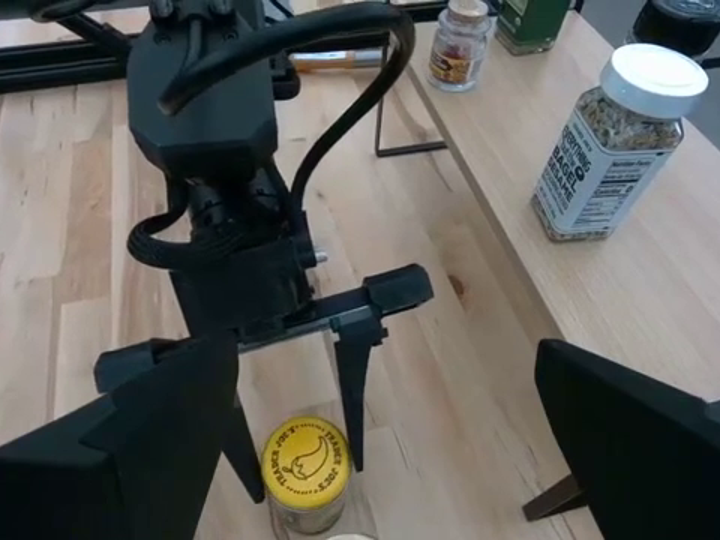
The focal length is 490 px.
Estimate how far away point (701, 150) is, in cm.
36.3
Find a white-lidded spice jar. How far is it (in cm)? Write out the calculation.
Pixel: (620, 137)
Edges: (572, 112), (655, 174)
Apparent span = √((655 − 572)² + (174 − 112)²) = 104 px
Real span ≈ 5.5 cm
Distance from the camera = focal length × real span ÷ apparent span = 490 × 5.5 ÷ 104 = 25.9 cm
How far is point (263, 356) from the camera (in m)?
0.415
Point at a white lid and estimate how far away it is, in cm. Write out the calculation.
Pixel: (653, 80)
Edges: (610, 61), (696, 100)
Apparent span = √((696 − 610)² + (100 − 61)²) = 94 px
Real span ≈ 4.2 cm
Distance from the camera = focal length × real span ÷ apparent span = 490 × 4.2 ÷ 94 = 21.9 cm
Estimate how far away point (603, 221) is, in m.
0.291
